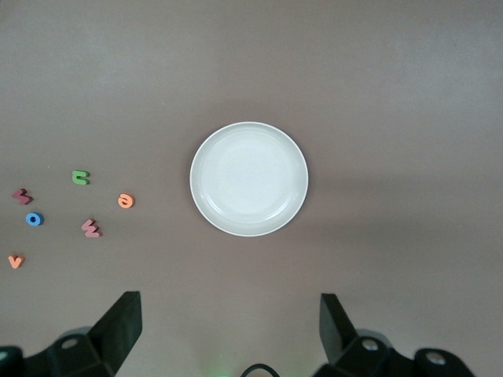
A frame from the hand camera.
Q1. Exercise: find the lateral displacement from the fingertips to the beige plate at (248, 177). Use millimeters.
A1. 6 mm right

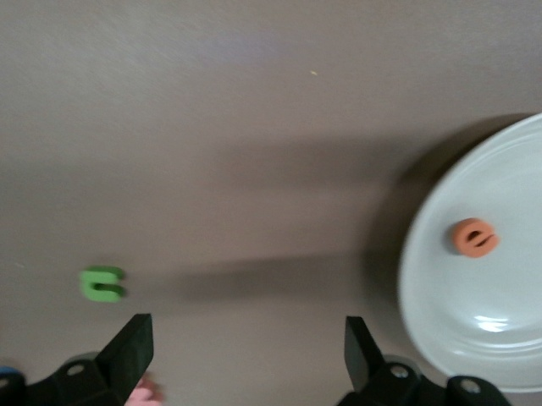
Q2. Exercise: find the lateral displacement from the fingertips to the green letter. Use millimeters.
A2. 108 mm left

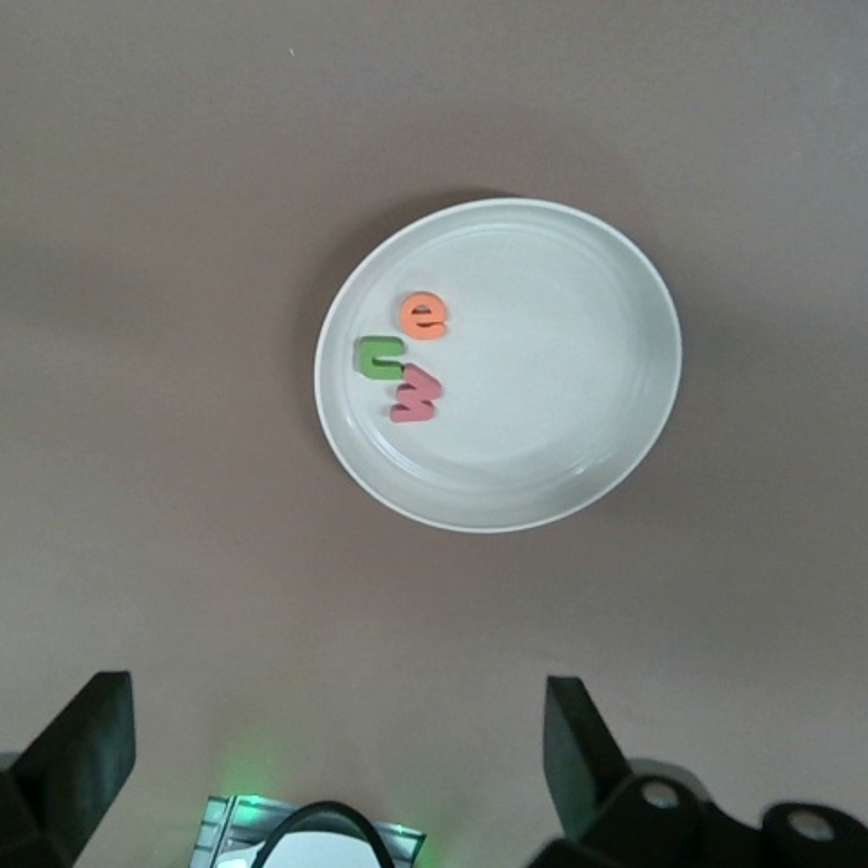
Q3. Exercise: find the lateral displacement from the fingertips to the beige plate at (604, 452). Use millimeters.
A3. 139 mm right

